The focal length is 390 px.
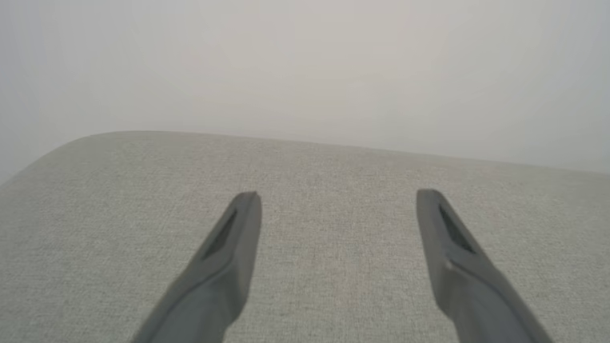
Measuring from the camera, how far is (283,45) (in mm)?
666

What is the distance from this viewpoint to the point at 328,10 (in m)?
0.632

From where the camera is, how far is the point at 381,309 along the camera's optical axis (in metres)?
0.273

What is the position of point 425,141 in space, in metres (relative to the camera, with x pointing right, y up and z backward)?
(0.235, 0.058, -0.726)

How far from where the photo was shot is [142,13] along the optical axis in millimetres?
662

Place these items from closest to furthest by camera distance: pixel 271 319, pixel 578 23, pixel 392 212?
pixel 271 319, pixel 392 212, pixel 578 23

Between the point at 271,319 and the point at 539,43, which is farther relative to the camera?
the point at 539,43

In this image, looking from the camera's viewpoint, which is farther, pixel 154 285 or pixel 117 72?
pixel 117 72

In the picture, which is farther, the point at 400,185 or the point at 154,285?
the point at 400,185

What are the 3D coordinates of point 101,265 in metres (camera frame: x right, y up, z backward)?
(-0.152, -0.070, -0.312)

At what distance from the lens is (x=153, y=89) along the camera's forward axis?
723 mm

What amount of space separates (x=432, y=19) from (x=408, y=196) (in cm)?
37.3

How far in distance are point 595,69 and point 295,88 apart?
0.541 m

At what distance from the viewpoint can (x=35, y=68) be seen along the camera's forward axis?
2.366 ft

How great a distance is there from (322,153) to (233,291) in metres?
0.413

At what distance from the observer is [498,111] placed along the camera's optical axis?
2.251ft

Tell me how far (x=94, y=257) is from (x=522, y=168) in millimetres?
494

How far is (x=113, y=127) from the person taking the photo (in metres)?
0.763

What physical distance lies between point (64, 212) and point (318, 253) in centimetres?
23.8

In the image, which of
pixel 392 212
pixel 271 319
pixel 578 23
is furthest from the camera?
pixel 578 23

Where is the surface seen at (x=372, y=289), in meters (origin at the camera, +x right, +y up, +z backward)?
(0.052, -0.088, -0.289)

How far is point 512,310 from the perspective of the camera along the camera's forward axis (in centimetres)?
6.3

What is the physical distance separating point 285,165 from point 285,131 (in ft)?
0.935
